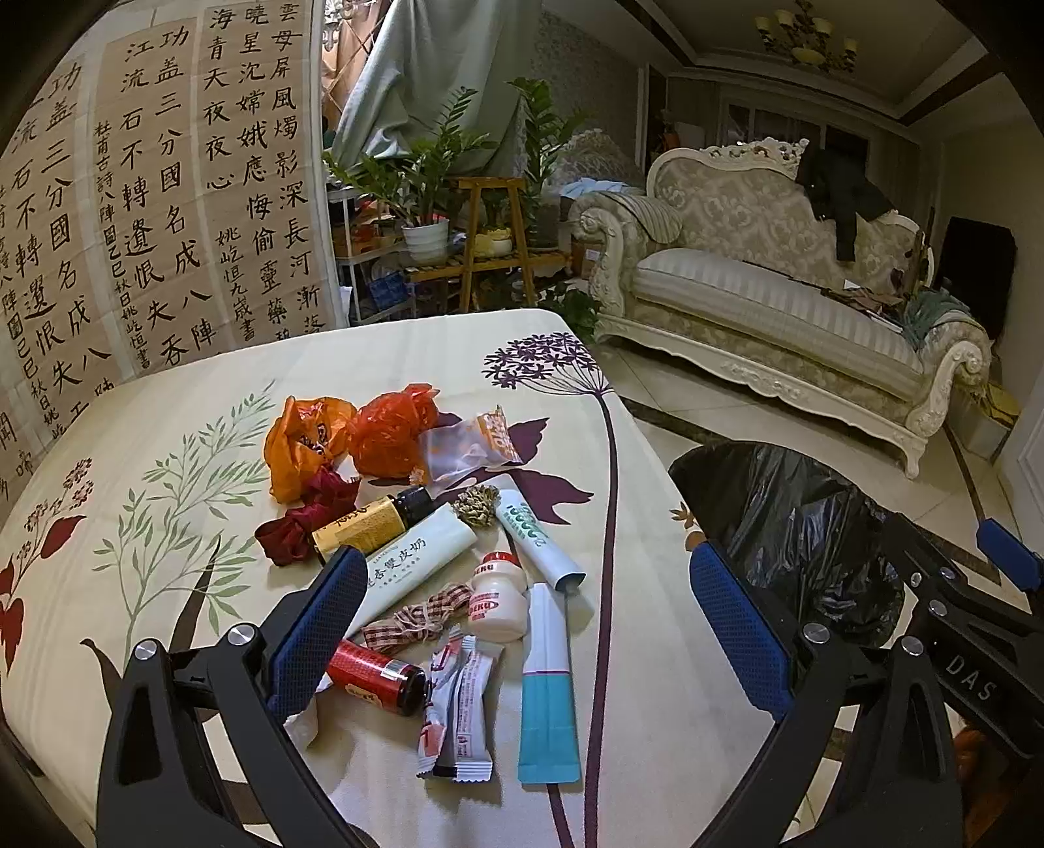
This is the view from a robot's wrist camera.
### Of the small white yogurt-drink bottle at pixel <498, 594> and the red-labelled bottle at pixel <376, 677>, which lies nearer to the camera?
The red-labelled bottle.

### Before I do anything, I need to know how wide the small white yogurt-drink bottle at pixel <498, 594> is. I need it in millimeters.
About 25 millimeters across.

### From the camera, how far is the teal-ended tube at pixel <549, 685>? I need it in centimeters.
Roughly 14.4 centimeters from the viewpoint.

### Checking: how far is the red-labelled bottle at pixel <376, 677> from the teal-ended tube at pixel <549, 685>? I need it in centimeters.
About 7.1 centimeters apart.

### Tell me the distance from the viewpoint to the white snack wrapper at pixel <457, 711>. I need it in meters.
Estimated at 0.130 meters.

